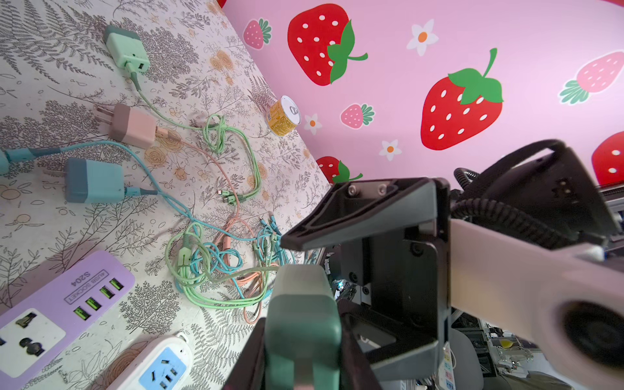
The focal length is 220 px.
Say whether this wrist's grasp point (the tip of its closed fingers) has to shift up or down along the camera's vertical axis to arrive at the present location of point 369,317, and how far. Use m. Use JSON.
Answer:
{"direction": "down", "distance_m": 0.019}

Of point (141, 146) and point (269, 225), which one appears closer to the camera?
point (141, 146)

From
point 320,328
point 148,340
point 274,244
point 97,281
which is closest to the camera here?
point 320,328

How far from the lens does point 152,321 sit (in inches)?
10.23

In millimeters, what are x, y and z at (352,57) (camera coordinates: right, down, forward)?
(133, -364, 578)

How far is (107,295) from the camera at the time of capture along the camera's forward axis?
8.51 inches

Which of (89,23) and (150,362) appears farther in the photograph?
(89,23)

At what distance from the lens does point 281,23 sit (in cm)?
59.9

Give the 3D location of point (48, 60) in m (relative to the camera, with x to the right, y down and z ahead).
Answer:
(-0.307, -0.164, 0.263)

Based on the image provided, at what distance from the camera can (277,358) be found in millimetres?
75

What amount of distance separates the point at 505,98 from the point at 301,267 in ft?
2.211

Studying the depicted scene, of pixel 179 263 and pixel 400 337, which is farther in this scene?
pixel 179 263

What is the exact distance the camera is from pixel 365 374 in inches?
2.49

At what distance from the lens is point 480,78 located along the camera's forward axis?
0.507m

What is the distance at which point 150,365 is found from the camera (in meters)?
0.225

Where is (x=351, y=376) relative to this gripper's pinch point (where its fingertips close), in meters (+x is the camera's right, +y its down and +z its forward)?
(0.015, -0.004, -0.030)

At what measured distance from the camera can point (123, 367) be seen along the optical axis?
9.01 inches

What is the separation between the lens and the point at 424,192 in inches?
4.42

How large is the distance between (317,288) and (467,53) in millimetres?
649

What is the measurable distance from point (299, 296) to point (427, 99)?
64.8 centimetres

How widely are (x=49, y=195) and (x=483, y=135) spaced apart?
820mm

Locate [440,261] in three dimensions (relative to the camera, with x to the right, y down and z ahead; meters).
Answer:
(0.077, 0.030, 0.122)

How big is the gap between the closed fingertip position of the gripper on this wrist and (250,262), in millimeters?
316

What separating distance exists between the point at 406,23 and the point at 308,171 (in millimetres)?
400

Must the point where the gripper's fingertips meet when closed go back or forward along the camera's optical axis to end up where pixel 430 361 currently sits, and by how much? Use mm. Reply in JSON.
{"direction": "forward", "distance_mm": 26}

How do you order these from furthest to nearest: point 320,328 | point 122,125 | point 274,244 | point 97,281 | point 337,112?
1. point 337,112
2. point 274,244
3. point 122,125
4. point 97,281
5. point 320,328

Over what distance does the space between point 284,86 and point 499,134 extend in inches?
23.57
